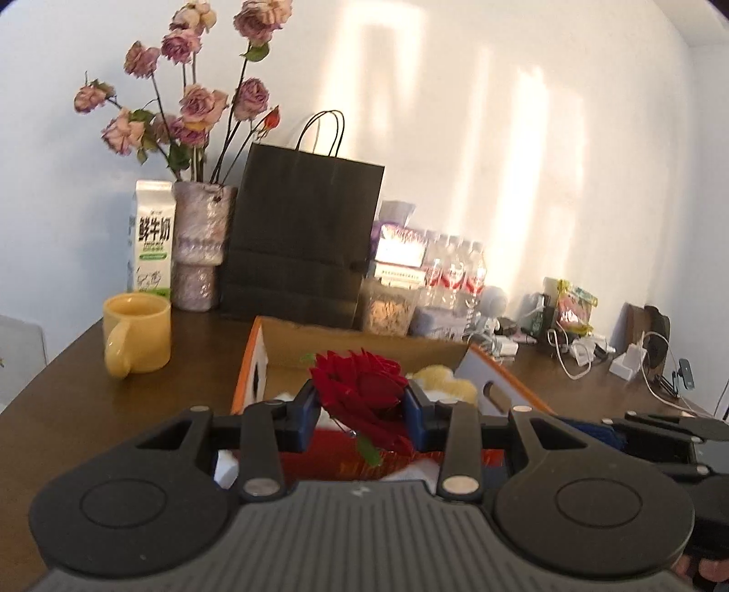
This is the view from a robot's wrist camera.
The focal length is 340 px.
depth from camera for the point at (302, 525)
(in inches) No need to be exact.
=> It's 2 inches away.
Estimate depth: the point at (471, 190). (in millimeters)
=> The camera is 766 millimeters from the point at (471, 190).
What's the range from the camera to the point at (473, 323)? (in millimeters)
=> 833 millimeters.
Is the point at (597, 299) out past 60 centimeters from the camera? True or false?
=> True
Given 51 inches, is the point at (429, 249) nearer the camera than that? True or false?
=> True
